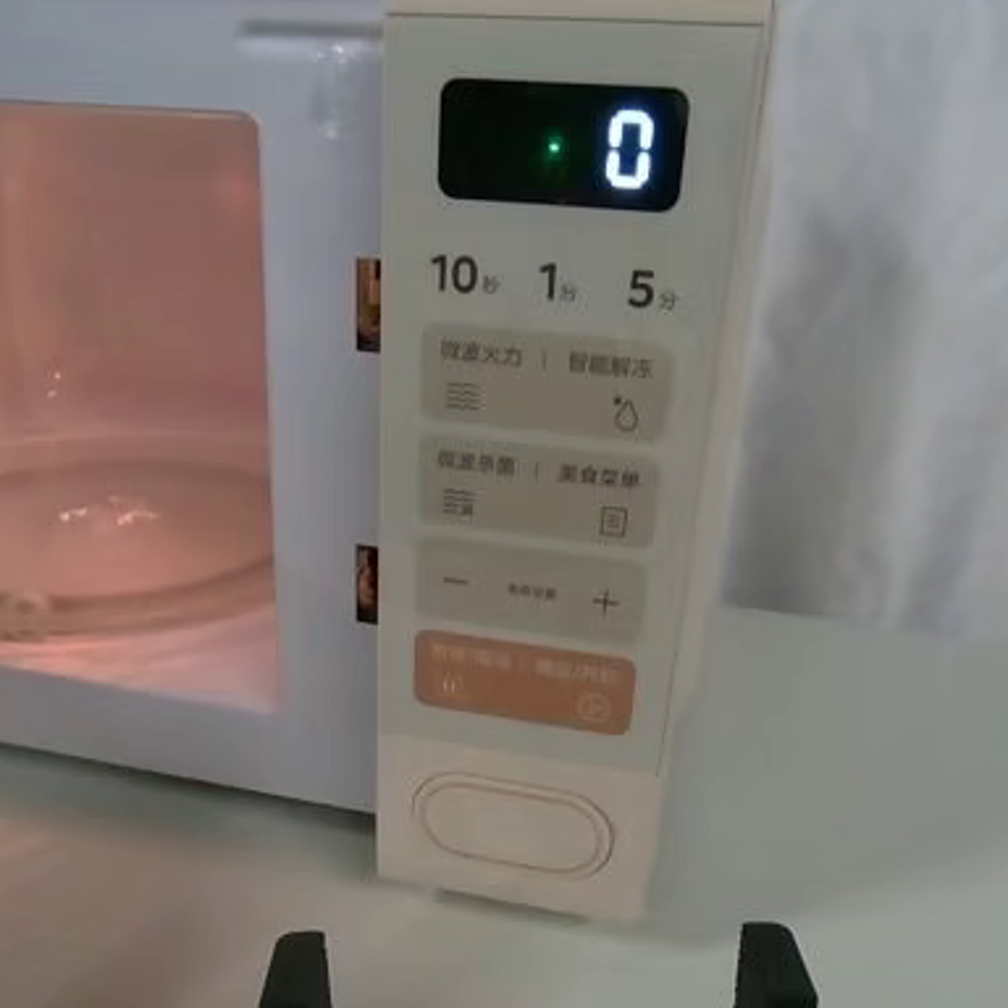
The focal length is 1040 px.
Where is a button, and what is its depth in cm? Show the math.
Position in the image: (523, 825)
Opposite edges: (414, 807), (613, 842)
Span in the image = sqrt((613 - 414)**2 + (842 - 807)**2) = 202 px
Real span ~ 5.7 cm
Distance from the camera = focal length * real span / span in the image = 1040 * 5.7 / 202 = 29.3 cm
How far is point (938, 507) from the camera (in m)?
0.585
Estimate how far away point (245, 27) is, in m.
0.221
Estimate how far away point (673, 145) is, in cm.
21.1
